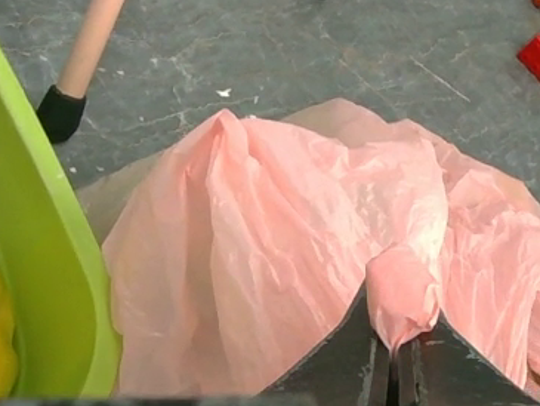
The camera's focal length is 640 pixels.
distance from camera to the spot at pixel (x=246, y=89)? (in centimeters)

around 44.3 cm

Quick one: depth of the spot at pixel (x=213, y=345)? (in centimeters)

around 19.9 cm

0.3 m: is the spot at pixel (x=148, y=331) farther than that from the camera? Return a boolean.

false

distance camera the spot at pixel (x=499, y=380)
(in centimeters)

around 8.1 cm

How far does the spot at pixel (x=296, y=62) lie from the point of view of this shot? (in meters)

around 0.482 m

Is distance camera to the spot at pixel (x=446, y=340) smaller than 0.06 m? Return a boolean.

false

